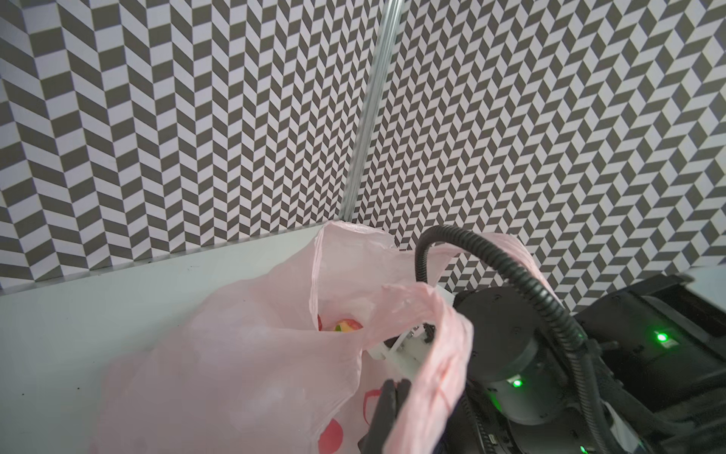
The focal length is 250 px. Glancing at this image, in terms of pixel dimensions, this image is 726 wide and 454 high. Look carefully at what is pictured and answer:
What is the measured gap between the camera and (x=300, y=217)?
0.666 m

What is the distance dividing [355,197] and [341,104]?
26.4cm

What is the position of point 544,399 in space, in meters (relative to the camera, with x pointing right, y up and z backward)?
(0.094, -0.085, -0.148)

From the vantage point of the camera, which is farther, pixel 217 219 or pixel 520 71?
pixel 520 71

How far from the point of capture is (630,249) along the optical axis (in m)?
0.514

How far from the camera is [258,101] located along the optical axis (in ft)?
1.507

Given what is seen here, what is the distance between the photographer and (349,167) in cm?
73.4

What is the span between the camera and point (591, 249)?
21.49 inches

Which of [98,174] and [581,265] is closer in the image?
[98,174]

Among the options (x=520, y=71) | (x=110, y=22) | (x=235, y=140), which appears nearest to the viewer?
(x=110, y=22)

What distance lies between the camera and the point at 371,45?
0.604 metres

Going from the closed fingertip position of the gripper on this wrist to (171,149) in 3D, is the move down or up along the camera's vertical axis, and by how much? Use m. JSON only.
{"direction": "up", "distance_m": 0.186}

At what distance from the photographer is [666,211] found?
1.553ft

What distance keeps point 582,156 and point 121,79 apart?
0.758m

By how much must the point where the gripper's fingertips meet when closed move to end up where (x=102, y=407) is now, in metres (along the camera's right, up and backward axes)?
(-0.285, -0.103, -0.161)

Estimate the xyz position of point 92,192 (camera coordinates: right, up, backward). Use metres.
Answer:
(-0.395, 0.065, -0.342)

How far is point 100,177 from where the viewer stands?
34.3 cm

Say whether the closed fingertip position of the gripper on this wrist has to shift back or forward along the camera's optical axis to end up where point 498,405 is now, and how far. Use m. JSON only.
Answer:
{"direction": "forward", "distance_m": 0.066}

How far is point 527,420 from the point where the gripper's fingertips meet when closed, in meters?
0.120

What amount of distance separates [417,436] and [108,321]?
17.67 inches

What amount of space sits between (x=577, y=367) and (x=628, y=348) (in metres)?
0.064

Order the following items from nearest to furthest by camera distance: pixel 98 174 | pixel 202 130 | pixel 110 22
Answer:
pixel 110 22 → pixel 98 174 → pixel 202 130

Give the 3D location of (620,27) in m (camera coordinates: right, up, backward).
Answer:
(0.411, 0.356, -0.444)

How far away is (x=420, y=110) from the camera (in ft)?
2.107

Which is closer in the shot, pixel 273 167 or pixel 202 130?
pixel 202 130

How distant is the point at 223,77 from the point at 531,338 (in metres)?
0.519

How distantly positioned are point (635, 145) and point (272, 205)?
2.422ft
